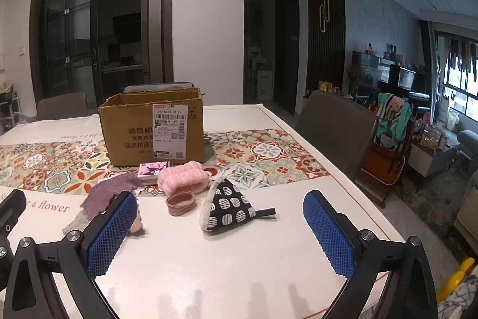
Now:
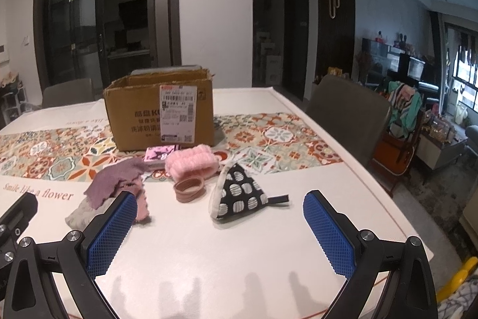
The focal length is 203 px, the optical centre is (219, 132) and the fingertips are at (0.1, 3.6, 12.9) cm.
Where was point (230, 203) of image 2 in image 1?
[219, 216]
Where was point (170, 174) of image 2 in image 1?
[163, 189]
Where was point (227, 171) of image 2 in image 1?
[216, 186]
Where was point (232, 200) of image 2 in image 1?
[221, 213]
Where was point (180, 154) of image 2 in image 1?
[172, 170]
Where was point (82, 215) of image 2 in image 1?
[78, 226]
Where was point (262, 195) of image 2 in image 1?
[250, 208]
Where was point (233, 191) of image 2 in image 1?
[222, 205]
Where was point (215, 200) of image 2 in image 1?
[205, 214]
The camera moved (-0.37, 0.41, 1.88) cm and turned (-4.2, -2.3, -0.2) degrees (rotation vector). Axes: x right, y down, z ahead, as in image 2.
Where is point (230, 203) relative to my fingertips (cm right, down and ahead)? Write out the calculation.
Same point in image 1: (219, 216)
Lens distortion: small
Corrected for the turn = (219, 216) rotated by (4.2, 2.3, 0.2) degrees = (227, 199)
Disparity in y = 199 − 203 = -4 px, too small to triangulate
Depth ≈ 26.0 cm
Right of the camera ≈ 1.4 cm
Down from the camera ≈ 9.4 cm
From the fingertips = (right, down, depth) − fingertips = (1.4, 9.4, 26.0) − (0.1, 3.6, 12.9) = (1.3, 5.8, 13.1) cm
Between the fingers? no
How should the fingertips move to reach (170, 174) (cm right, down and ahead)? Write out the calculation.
Same point in image 1: (163, 189)
Lens distortion: small
Corrected for the turn = (163, 189) rotated by (4.2, 2.3, 0.2) degrees = (172, 173)
Disparity in x = 172 − 170 = 2 px, too small to triangulate
Depth ≈ 32.8 cm
Right of the camera ≈ -8.2 cm
Down from the camera ≈ 6.9 cm
From the fingertips = (right, down, depth) − fingertips = (-8.2, 6.9, 32.8) − (0.1, 3.6, 12.9) = (-8.3, 3.3, 19.9) cm
Between the fingers? no
